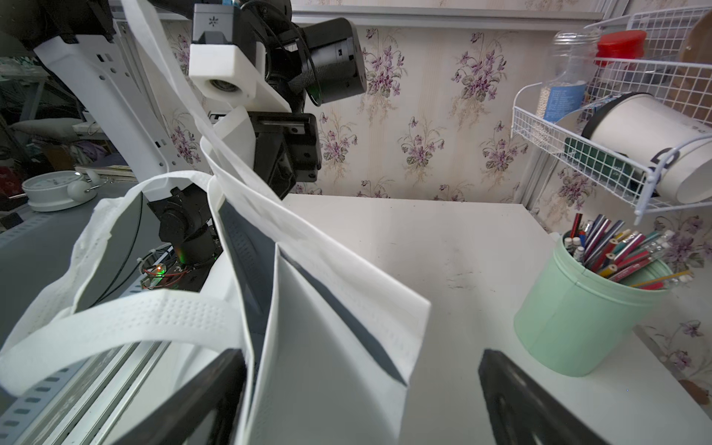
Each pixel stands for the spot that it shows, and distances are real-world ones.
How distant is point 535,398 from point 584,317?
12.16 inches

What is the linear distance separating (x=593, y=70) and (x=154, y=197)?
27.48 inches

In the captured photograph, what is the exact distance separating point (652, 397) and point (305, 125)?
1.720 ft

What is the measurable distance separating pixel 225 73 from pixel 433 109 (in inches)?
22.53

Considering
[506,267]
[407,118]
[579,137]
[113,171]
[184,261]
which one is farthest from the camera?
[113,171]

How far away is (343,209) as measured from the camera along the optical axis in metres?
0.654

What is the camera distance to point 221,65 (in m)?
0.154

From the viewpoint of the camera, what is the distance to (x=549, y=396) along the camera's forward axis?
71 millimetres

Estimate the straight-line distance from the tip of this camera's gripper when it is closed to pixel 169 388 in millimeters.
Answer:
352

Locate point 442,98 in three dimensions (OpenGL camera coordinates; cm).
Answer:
(20.6, 28.0, -61.2)

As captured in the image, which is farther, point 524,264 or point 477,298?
point 524,264

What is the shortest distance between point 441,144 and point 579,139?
347 millimetres

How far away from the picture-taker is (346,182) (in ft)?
2.443

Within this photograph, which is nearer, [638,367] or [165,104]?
[638,367]

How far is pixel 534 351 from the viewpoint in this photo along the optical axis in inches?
13.84

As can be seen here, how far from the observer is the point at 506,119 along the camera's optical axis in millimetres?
628

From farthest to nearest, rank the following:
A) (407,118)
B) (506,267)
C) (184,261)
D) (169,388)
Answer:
(407,118), (506,267), (184,261), (169,388)

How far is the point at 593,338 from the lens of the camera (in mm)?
296

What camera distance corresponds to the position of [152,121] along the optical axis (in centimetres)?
36.9

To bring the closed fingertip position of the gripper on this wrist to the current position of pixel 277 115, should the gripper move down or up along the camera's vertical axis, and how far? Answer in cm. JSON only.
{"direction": "up", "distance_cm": 14.2}

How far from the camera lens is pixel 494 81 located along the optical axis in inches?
23.08

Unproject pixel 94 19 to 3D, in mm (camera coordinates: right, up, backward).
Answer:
(-323, 229, -304)

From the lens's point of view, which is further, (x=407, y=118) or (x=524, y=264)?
(x=407, y=118)

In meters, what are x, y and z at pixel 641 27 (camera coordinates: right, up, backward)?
(0.463, 0.295, -0.407)

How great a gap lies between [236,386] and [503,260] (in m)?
0.544

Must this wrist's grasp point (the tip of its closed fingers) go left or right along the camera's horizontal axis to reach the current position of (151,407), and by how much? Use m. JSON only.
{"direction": "left", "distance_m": 0.249}

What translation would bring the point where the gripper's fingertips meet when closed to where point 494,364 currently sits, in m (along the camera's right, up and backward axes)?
(0.048, 0.003, 0.006)
